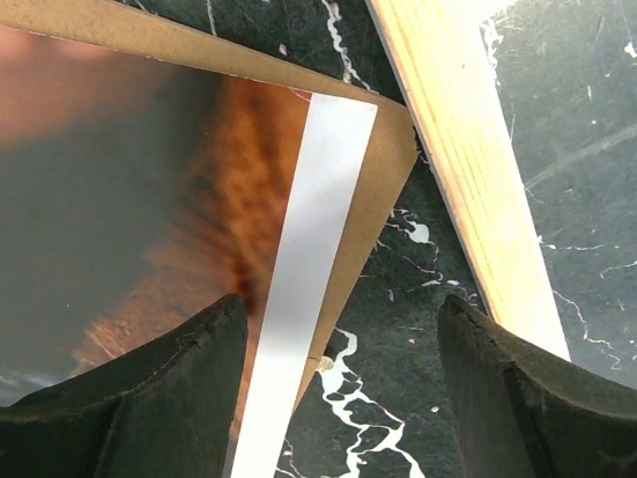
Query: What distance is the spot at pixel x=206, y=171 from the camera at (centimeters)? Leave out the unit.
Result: 12.8
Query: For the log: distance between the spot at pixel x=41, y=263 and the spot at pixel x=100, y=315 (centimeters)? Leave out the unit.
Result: 2.3
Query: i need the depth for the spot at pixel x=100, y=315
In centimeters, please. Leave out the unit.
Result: 15.3
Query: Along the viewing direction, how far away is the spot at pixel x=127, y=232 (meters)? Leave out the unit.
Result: 0.137
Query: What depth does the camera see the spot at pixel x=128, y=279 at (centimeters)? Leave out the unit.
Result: 14.6
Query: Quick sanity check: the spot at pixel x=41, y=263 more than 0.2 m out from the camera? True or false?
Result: false
